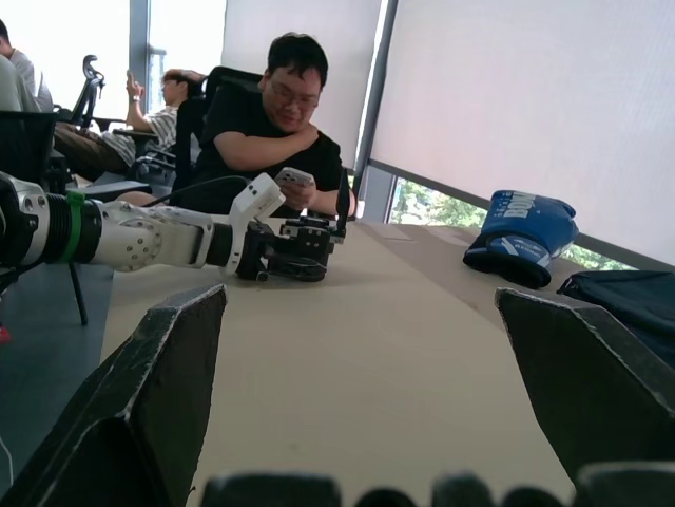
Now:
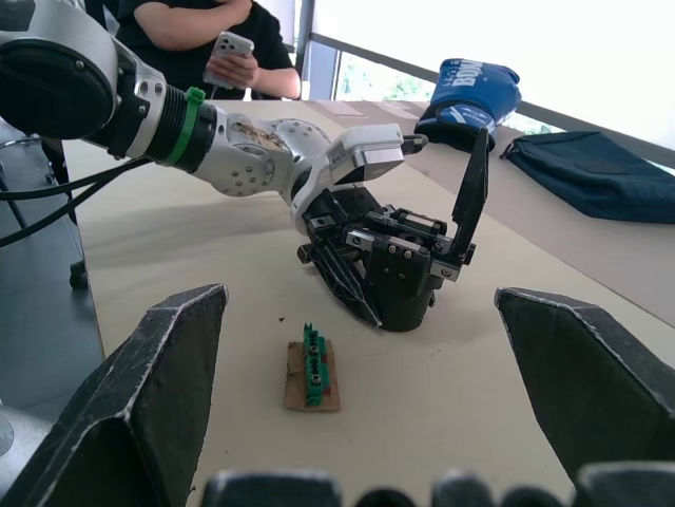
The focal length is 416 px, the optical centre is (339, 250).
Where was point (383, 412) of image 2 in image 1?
out of view
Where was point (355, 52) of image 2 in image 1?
[411, 178]
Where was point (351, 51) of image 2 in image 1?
[407, 176]
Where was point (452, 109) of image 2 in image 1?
[504, 240]
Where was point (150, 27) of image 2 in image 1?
[225, 152]
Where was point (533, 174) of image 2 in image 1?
hidden
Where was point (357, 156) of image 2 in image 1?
moved
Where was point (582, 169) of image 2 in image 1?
[655, 314]
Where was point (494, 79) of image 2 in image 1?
[547, 212]
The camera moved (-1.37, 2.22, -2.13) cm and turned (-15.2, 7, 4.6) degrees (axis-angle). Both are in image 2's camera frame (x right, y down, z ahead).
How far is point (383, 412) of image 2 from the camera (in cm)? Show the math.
Match in image 1: out of view, so can't triangulate
Estimated depth ≈ 22.1 cm
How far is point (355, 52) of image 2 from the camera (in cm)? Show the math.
Match in image 1: (411, 178)
Lens distortion: small
Corrected for the turn = (411, 178) rotated by (15.2, -7, -4.6) degrees = (352, 54)
Parallax in x = 352 − 355 = -3 px, too small to triangulate
Estimated depth ≈ 143.4 cm
